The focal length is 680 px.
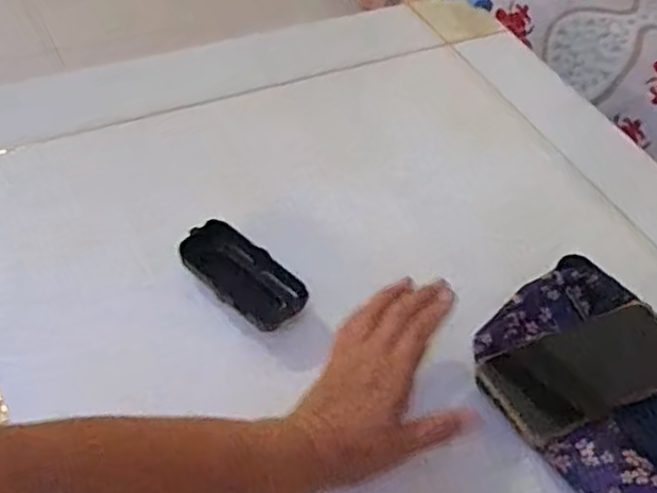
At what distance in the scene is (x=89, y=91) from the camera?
0.678 metres

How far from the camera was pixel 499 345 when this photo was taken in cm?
54.0

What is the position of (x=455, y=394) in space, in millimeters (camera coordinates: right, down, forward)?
(97, 113, 522)

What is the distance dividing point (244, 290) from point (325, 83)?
0.990 ft

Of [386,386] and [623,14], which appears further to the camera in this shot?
[623,14]

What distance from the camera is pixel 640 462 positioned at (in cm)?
47.2

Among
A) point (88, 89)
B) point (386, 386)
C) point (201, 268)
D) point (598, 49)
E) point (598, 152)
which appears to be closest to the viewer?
point (386, 386)

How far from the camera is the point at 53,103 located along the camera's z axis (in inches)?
26.90

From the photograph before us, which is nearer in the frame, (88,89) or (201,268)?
(201,268)

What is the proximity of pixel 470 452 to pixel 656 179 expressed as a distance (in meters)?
0.607

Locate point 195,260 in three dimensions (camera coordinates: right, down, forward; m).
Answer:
(-0.106, 0.011, 0.546)

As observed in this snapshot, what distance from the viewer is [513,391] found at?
1.659 feet

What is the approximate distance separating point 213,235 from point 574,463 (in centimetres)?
32.0

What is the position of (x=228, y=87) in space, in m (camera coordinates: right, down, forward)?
(-0.102, -0.163, 0.699)

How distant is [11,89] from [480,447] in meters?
0.551

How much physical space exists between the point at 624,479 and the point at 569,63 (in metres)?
0.773

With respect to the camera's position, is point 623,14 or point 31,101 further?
point 623,14

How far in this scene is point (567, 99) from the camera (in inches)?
36.36

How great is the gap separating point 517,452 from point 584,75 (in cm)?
74.3

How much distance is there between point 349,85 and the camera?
2.463 ft

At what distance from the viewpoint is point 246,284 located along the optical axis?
0.541 meters

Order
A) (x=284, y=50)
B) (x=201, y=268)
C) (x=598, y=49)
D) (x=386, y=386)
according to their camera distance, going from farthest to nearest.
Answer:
(x=598, y=49) → (x=284, y=50) → (x=201, y=268) → (x=386, y=386)

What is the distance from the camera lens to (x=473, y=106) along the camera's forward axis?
770mm
